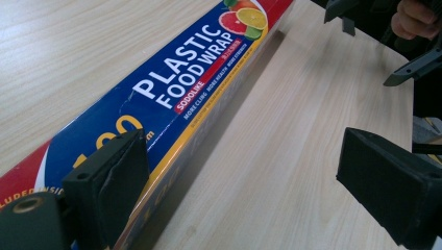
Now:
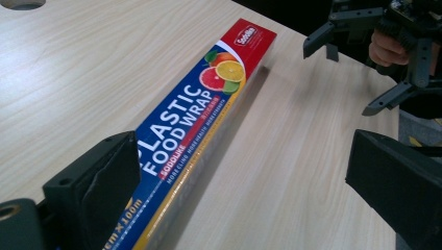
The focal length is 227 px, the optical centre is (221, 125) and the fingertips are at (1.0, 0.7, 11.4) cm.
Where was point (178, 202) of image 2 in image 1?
[192, 147]
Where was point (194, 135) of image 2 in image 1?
[214, 74]
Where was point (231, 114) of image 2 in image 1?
[249, 66]
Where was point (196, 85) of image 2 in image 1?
[215, 26]
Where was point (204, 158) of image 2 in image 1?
[221, 106]
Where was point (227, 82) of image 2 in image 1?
[249, 28]
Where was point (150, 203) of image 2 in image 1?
[165, 135]
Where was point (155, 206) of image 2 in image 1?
[172, 140]
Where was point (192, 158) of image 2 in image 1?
[211, 97]
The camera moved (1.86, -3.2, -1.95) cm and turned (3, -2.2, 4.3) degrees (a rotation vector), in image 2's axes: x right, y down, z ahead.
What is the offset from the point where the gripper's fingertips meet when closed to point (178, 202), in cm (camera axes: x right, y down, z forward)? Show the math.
Match in image 1: (192, 147)
Lens distortion: small
With the camera's turn undone = (192, 147) rotated by (-3, 2.2, -4.3) degrees = (203, 161)
Parallax in y = 161 - 202 = -41 px
Pixels from centre = 161 - 125 = 36 px
Depth = (focal length * move down - pixels from centre * move ahead) / parallax = (227 * (-3.2) - 36 * (-1.95)) / (-41) = (-726.4 - (-70.2)) / (-41) = -656.2 / (-41) = 16.0 cm
Right of the camera = (x - centre x) * depth / focal length = (178 - 221) * 16.0 / 227 = -3.0 cm
Down from the camera = (y - centre y) * depth / focal length = (202 - 125) * 16.0 / 227 = 5.4 cm
From the fingertips = (right, down, depth) - fingertips = (-3.0, 5.4, 16.0) - (1.0, 0.7, 11.4) = (-4.0, 4.7, 4.6) cm
Between the fingers? no
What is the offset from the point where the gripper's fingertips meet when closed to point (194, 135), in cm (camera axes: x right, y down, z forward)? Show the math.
Match in image 1: (214, 74)
Lens distortion: small
With the camera's turn undone = (214, 74) rotated by (-3, 2.2, -4.3) degrees = (219, 87)
Parallax in y = 87 - 135 = -48 px
Pixels from centre = 87 - 125 = -38 px
Depth = (focal length * move down - pixels from centre * move ahead) / parallax = (227 * (-3.2) - (-38) * (-1.95)) / (-48) = (-726.4 - 74.1) / (-48) = -800.5 / (-48) = 16.7 cm
Right of the camera = (x - centre x) * depth / focal length = (194 - 221) * 16.7 / 227 = -2.0 cm
Down from the camera = (y - centre y) * depth / focal length = (135 - 125) * 16.7 / 227 = 0.7 cm
From the fingertips = (right, down, depth) - fingertips = (-2.0, 0.7, 16.7) - (1.0, 0.7, 11.4) = (-3.0, 0.0, 5.3) cm
Between the fingers? no
